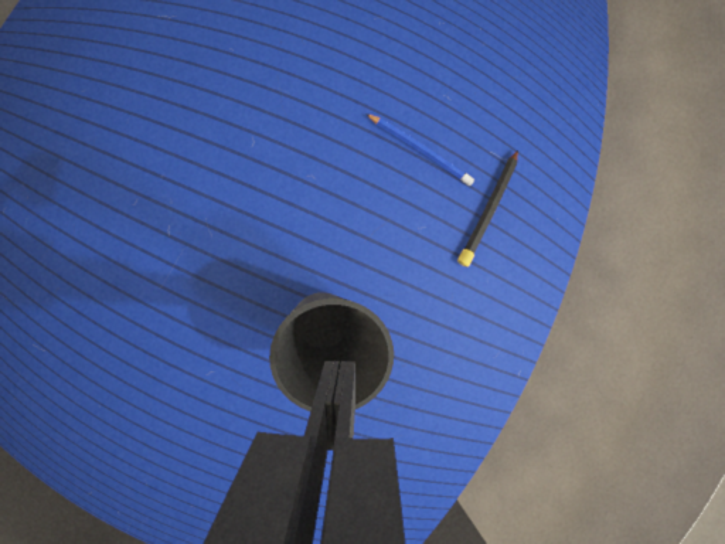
Q: how far away is point [421, 180] from the pencil at [421, 149]
(Unit: centimetres)
A: About 2.5 cm.
Q: Depth to point [361, 251], please. (Unit: centimetres)
A: It's roughly 24.0 cm from the lens.
Q: From where the camera stands, is the cup at [330, 343] or point [595, 121] closer?
A: It's the cup at [330, 343].
Q: In terms of distance to the camera, which is greater: point [170, 33] or point [684, 116]?
A: Point [684, 116], by depth.
Q: Range to the pencil at [421, 149]? (Unit: centimetres)
A: It's about 23.6 cm away.
Q: I'd like the distance from the camera to point [189, 398]. (Unit: centimetres)
A: It's 22.3 cm away.
